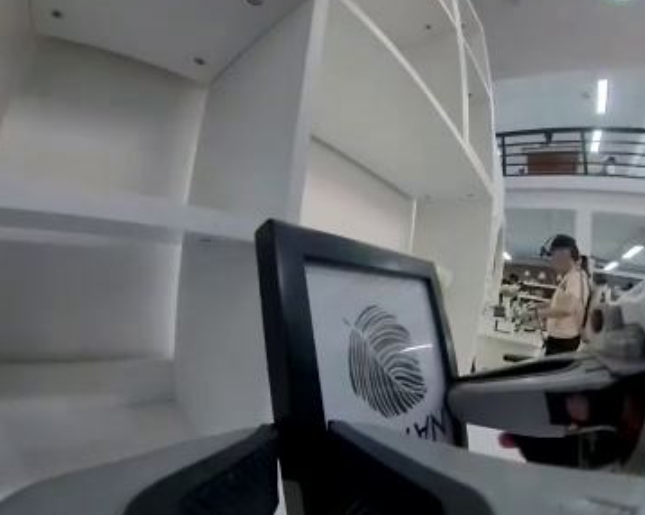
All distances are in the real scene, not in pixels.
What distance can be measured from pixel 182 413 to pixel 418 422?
332 millimetres

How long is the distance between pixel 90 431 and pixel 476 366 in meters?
1.907

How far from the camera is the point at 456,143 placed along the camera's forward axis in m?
0.479

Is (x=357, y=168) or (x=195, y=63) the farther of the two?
(x=357, y=168)

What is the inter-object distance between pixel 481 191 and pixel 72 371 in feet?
3.035

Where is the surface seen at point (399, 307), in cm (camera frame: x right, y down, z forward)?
(4.6, 2.9, 15.8)

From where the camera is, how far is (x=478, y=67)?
24.35 inches

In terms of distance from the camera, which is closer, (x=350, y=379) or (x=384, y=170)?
(x=350, y=379)

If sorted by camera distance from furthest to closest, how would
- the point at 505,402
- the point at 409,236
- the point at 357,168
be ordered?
the point at 409,236, the point at 357,168, the point at 505,402

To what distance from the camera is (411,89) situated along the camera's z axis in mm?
357

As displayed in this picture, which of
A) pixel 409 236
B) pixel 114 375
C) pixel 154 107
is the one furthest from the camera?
pixel 409 236

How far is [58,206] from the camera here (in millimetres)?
96

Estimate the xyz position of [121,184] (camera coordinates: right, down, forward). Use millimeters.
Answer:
(-259, -102, 304)

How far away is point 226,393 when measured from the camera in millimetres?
239

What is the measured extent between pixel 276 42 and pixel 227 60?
4.37 inches

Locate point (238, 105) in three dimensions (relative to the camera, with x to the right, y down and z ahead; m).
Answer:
(-0.088, -0.168, 0.274)

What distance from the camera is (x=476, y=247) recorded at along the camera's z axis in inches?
28.68

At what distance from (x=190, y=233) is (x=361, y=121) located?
415 millimetres

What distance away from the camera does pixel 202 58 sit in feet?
0.987

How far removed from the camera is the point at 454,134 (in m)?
0.453

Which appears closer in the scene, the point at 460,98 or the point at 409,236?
the point at 460,98

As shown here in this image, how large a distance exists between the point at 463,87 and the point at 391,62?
314mm

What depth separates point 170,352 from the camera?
35.1 centimetres
